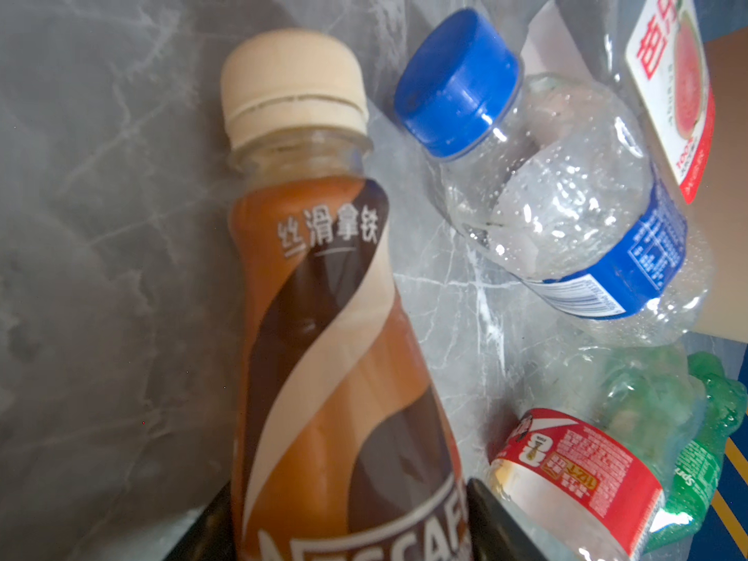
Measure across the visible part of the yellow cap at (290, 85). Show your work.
Actual span ≈ 3.1 cm
Opposite edges: (221, 93), (362, 78)
Span in pixels = sqrt((362 - 221)^2 + (93 - 78)^2) = 142 px
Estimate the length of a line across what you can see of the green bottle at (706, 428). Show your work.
Actual span ≈ 10.7 cm
Opposite edges: (683, 537), (721, 363)
Span in pixels = sqrt((721 - 683)^2 + (537 - 363)^2) = 178 px
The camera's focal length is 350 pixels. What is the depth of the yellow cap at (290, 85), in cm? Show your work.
Distance = focal length * actual span / span in pixels = 350 * 3.1 / 142 = 7.6 cm
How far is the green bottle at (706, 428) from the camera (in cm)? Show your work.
Distance = focal length * actual span / span in pixels = 350 * 10.7 / 178 = 21.0 cm
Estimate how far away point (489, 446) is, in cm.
17.9
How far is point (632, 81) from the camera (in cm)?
11.4
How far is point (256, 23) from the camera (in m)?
0.090
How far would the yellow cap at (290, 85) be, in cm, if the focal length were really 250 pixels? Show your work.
Distance = focal length * actual span / span in pixels = 250 * 3.1 / 142 = 5.5 cm
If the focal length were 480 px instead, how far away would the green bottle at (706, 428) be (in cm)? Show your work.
Distance = focal length * actual span / span in pixels = 480 * 10.7 / 178 = 28.9 cm
